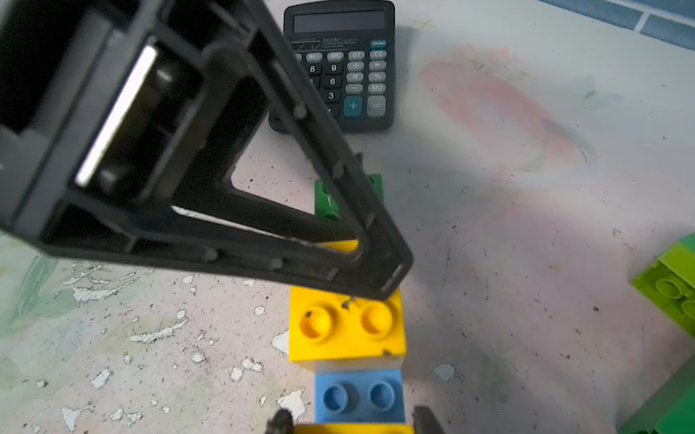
In the actual world, point 275,351 is how far from point 302,306 in centimeters? Format: JSON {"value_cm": 14.1}
Camera distance of point 275,351 in centimeters? Format: JSON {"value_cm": 22.7}
Could you estimate how far point 587,130 is from the camera in centimeters? Format: JSON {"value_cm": 31.5}
